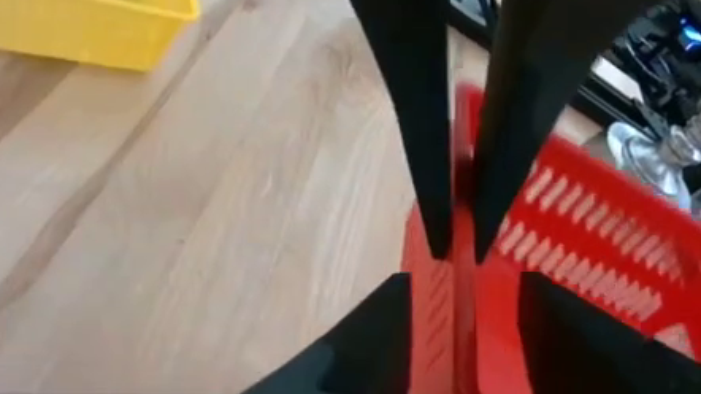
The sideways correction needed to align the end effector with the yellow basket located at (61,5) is 6.9 in left.
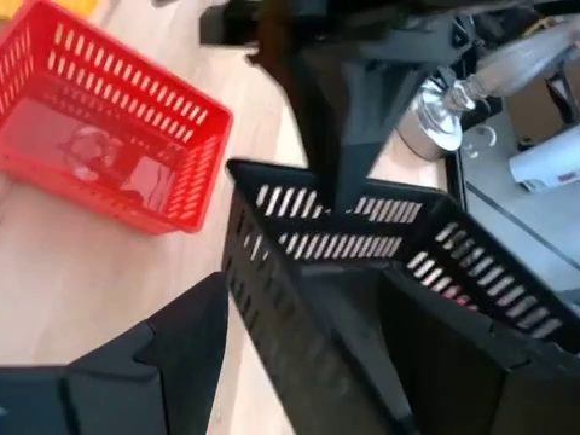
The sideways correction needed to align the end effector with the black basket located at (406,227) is 2.9 in right.
